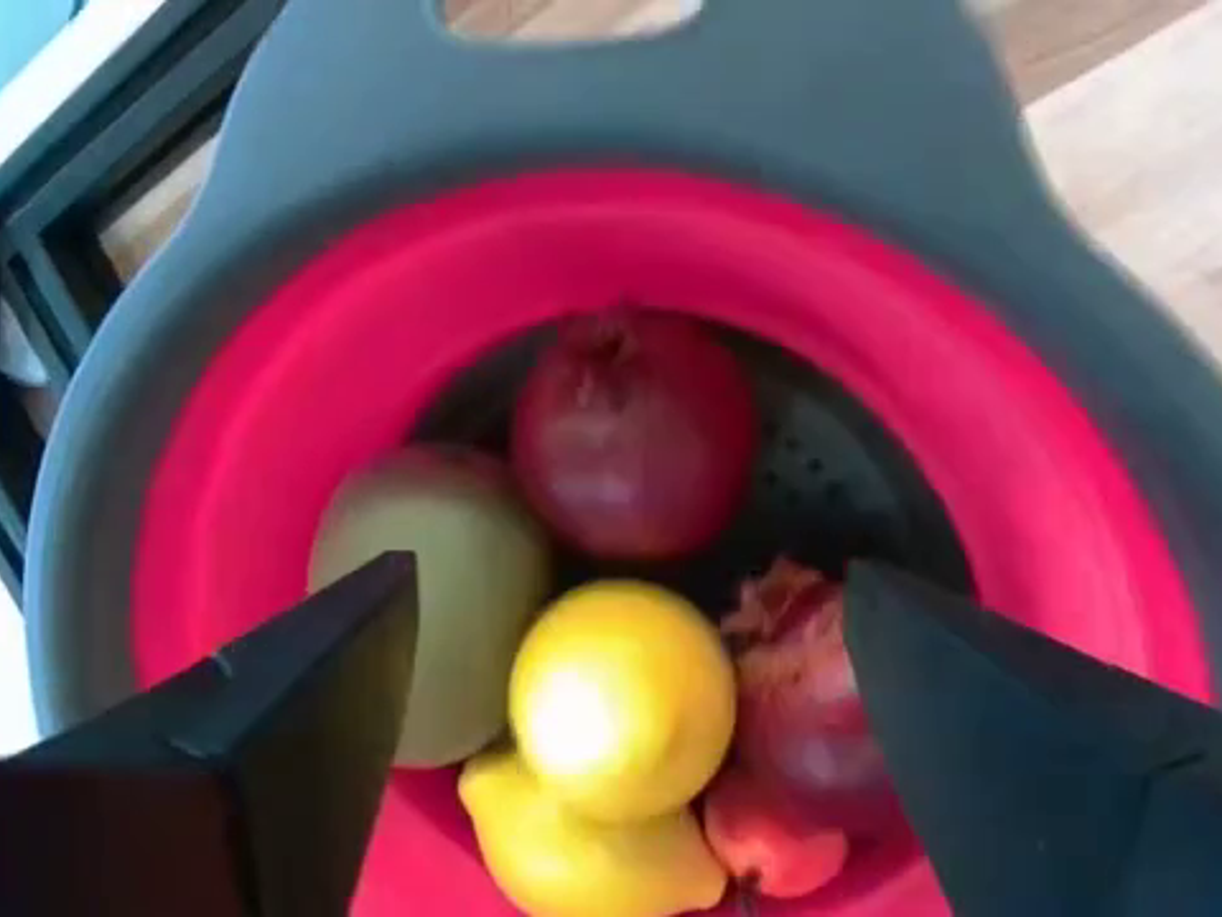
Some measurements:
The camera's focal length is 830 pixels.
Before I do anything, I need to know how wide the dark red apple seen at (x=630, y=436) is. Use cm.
4.4 centimeters
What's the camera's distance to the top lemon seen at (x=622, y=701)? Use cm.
13.9 centimeters
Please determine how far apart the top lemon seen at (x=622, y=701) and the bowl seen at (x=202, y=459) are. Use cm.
9.0 centimeters
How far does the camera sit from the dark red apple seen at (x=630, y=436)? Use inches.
5.6 inches
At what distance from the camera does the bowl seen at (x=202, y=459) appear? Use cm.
15.6 centimeters
